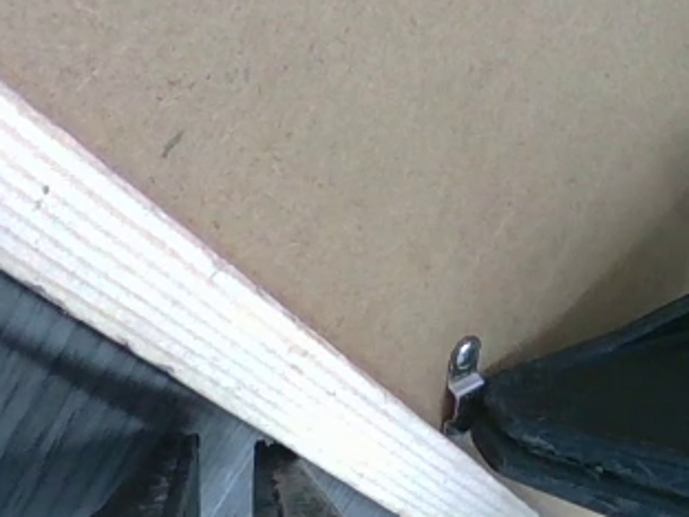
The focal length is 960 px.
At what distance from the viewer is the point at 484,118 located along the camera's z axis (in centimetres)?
15.9

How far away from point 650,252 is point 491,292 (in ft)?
0.165

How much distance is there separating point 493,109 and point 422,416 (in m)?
0.055

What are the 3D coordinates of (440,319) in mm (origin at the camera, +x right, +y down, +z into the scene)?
(16, 11, 168)

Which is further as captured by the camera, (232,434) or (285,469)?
(232,434)

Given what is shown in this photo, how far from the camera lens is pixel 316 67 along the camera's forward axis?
0.133 meters

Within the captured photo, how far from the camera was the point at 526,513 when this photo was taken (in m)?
0.194

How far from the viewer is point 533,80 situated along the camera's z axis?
6.44 inches

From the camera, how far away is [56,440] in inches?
5.13

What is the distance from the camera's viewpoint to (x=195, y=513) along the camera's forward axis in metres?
0.145

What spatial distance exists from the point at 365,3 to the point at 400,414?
0.063 meters

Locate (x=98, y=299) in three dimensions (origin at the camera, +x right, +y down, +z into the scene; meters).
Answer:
(-0.028, 0.005, 0.108)

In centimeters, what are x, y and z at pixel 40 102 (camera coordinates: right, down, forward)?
(-3.5, -1.8, 10.8)

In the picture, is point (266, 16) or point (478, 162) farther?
point (478, 162)

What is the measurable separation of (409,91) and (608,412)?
0.067 metres

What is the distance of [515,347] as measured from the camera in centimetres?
18.6

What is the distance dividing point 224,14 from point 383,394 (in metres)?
0.063

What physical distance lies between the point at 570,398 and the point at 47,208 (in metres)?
0.107

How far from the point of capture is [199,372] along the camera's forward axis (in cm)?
12.2

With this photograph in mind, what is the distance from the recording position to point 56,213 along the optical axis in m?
0.101
